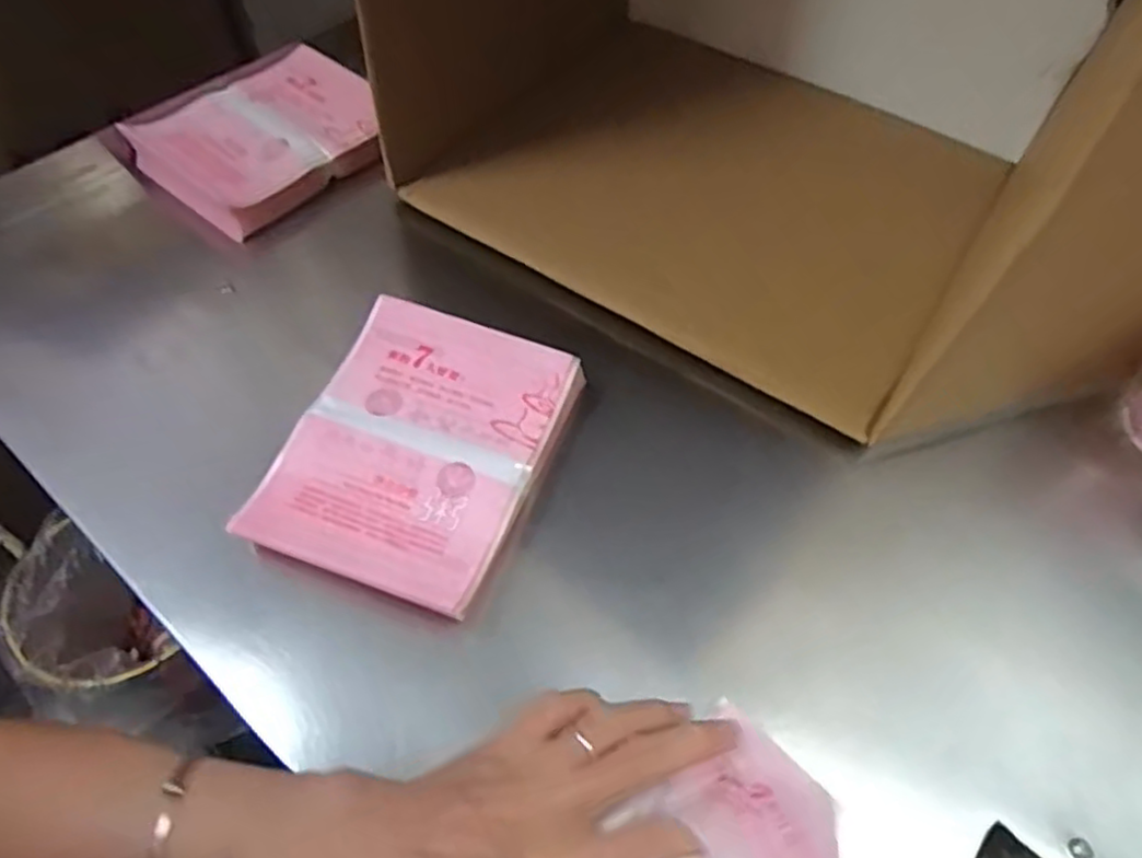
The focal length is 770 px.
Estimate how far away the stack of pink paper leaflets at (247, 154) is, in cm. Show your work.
Edges: (149, 178), (366, 80)
True span ≈ 17.4 cm
Span in the image = sqrt((366 - 149)^2 + (178 - 80)^2) = 238 px
Depth = focal length * true span / span in the image = 770 * 17.4 / 238 = 56.3 cm
